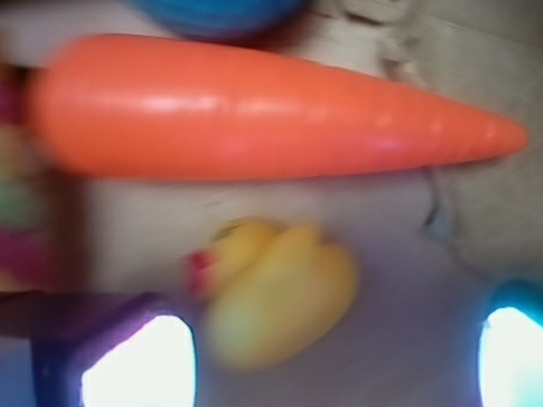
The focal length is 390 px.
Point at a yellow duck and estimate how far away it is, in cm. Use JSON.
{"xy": [279, 284], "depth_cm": 7.7}
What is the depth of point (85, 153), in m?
0.071
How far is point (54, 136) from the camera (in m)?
0.070
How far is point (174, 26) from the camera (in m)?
0.069
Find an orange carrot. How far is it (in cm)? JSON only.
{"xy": [128, 106], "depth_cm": 6.8}
